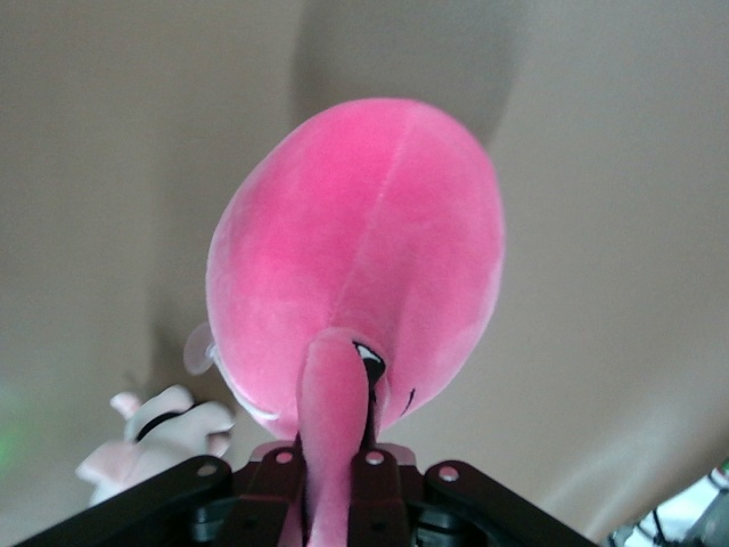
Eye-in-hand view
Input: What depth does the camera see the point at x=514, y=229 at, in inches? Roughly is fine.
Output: ~15in
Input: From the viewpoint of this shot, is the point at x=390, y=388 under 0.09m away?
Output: No
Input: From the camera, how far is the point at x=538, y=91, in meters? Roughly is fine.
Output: ~0.33m
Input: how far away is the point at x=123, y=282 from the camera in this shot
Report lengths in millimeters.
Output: ~477mm
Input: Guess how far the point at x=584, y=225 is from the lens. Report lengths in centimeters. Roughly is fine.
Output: ~37cm
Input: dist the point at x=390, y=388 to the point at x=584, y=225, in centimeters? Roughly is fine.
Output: ~28cm
